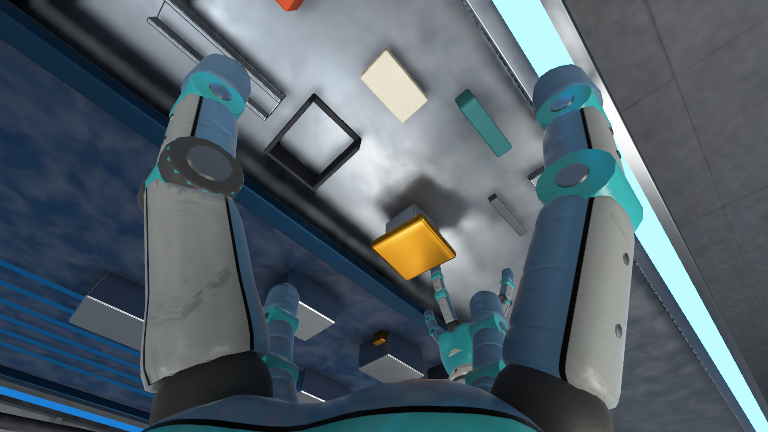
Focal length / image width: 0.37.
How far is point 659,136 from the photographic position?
1269mm

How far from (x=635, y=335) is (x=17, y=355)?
1.328 meters

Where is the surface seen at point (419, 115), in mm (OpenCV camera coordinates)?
(44, -124, 372)

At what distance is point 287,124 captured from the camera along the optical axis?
1.145ft

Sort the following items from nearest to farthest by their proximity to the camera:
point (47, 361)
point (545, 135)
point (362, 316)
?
point (545, 135), point (362, 316), point (47, 361)

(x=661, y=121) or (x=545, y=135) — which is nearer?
(x=545, y=135)

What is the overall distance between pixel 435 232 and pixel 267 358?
312mm

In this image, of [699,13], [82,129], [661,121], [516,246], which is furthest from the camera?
[661,121]

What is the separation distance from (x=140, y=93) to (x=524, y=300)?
1.566ft

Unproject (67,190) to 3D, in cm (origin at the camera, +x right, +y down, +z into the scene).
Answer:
(-41.9, -3.4, 39.9)

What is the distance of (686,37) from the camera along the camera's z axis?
105.9 centimetres

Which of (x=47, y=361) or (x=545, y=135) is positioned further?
(x=47, y=361)

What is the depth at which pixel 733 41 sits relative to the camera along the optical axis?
1062 mm

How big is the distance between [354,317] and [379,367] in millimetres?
103

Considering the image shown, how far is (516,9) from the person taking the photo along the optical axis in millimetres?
278

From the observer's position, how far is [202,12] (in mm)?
315

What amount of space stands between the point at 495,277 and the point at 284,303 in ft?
1.542

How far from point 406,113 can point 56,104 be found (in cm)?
38.7

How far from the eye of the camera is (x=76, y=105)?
0.332m

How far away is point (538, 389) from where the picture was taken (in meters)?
0.041

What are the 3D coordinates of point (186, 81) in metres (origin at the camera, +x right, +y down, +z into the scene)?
(-0.053, -0.036, 0.080)

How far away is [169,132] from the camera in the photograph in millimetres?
65
